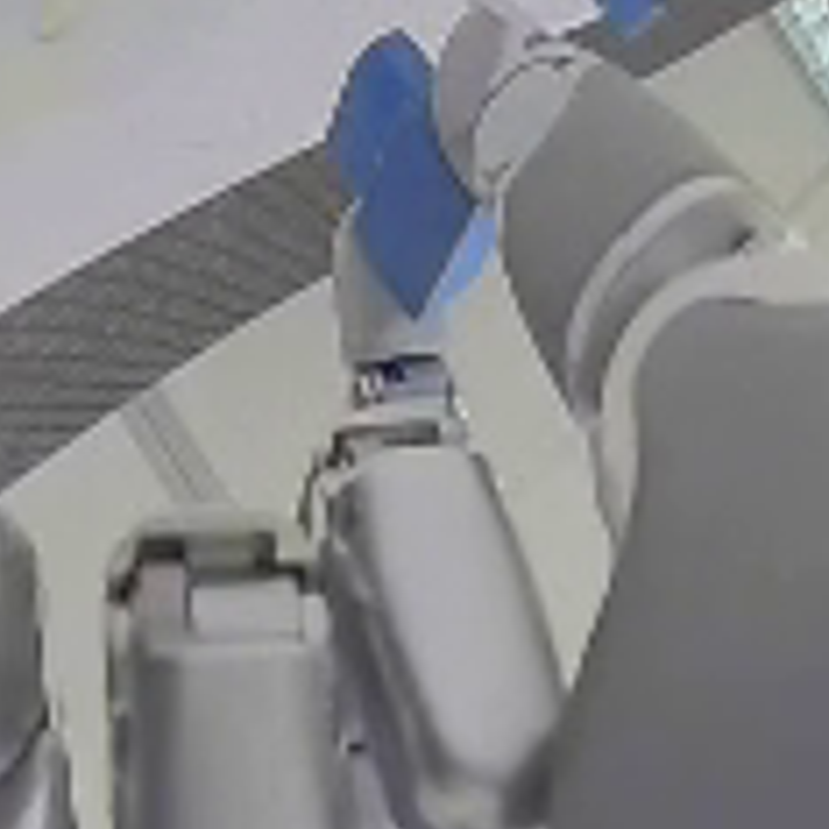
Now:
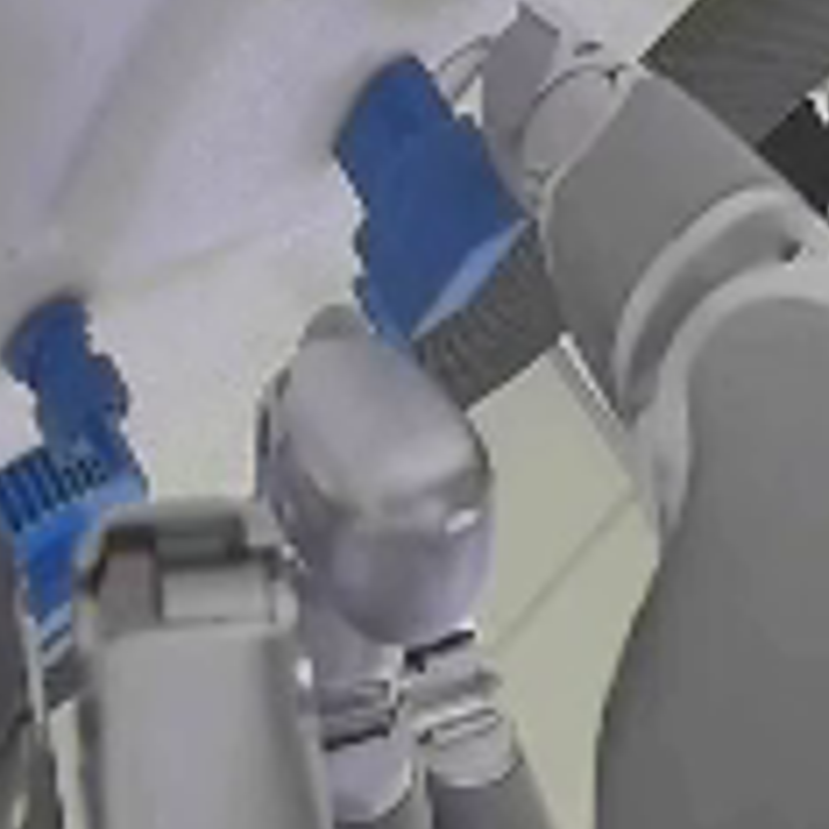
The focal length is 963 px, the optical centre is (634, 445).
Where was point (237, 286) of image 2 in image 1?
out of view
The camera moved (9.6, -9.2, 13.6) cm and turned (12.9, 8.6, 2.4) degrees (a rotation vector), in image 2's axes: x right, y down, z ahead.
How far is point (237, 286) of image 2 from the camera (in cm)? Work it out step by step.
Match in image 1: out of view, so can't triangulate
Depth by eye ≈ 16.4 cm
